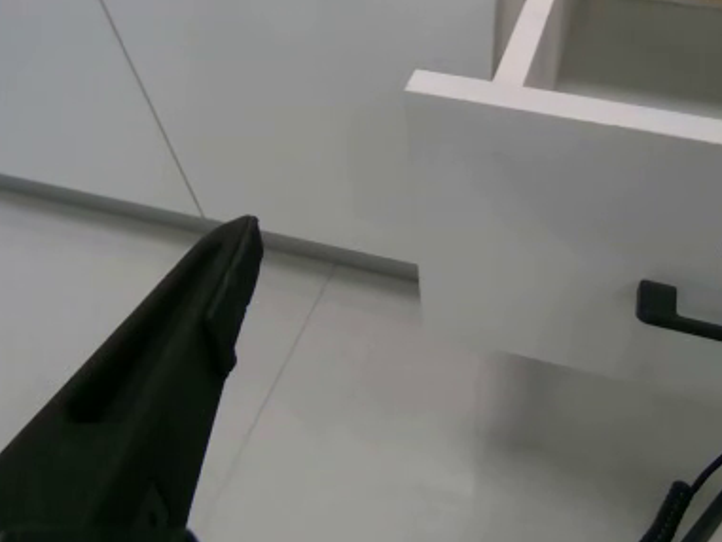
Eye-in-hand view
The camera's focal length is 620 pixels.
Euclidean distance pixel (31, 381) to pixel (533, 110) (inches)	31.4
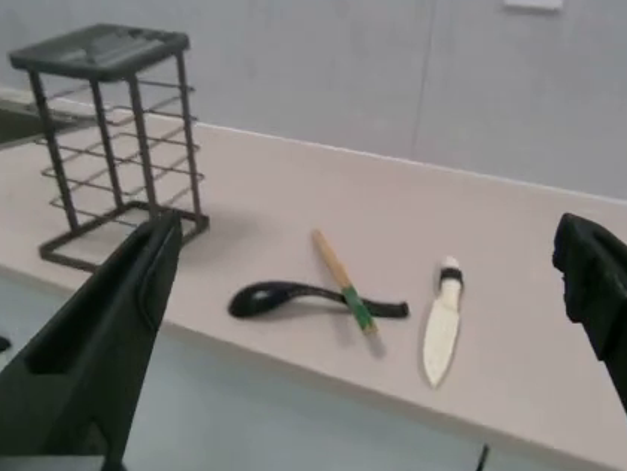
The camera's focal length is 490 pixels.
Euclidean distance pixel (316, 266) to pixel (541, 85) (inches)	21.2
